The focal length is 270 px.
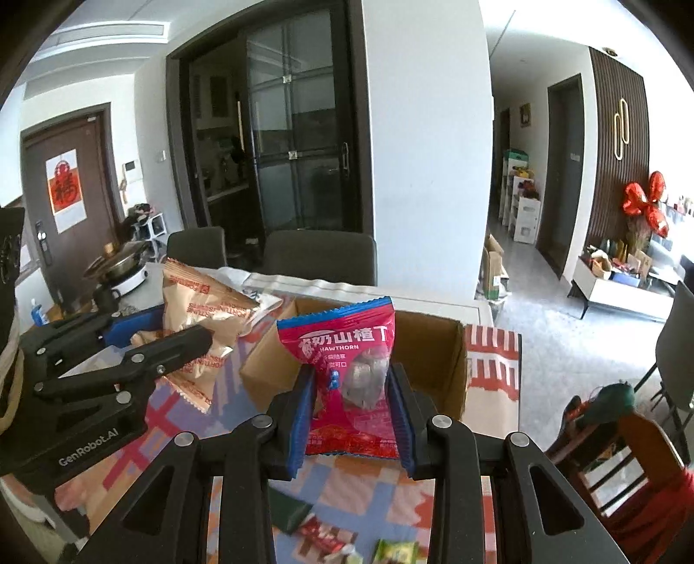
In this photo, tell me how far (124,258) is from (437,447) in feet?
3.49

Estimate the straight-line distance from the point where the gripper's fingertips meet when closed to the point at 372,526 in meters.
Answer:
0.25

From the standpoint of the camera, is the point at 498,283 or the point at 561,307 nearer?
the point at 498,283

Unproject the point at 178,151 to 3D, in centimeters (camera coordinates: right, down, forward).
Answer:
(-131.1, -112.2, 149.5)

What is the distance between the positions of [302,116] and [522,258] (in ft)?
8.34

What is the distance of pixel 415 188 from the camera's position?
1.20 metres

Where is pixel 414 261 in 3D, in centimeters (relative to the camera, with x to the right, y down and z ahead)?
(34.4, -20.1, 141.8)

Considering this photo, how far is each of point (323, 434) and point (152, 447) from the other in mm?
404

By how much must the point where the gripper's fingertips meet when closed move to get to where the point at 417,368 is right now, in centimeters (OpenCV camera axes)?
(9.2, 6.2, 23.4)

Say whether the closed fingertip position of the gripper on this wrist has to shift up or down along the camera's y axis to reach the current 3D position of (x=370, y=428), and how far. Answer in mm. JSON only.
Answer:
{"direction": "down", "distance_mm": 19}

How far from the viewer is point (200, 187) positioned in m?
1.76

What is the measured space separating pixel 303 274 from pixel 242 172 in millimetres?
2899

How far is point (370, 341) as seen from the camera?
115 mm

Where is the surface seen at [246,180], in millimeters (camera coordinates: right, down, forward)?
(-1252, -1411, 2800)

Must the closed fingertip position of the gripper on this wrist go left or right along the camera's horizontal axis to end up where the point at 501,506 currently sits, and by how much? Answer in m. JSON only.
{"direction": "right", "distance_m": 0.043}

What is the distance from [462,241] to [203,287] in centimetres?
134.8

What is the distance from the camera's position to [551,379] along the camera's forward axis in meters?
1.16

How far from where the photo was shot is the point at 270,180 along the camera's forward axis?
1.52m

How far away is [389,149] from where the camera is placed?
1.14 meters

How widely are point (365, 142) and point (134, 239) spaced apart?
6.607 ft

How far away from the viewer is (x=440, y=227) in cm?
127.1

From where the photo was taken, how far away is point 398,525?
0.22m

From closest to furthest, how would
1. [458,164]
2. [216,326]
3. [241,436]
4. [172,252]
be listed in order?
[241,436] < [216,326] < [172,252] < [458,164]

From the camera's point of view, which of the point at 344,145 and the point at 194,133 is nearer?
the point at 344,145

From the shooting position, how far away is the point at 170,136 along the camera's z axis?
139.1 centimetres

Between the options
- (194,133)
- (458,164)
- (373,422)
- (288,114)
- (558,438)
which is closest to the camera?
(373,422)

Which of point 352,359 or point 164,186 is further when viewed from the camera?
point 164,186
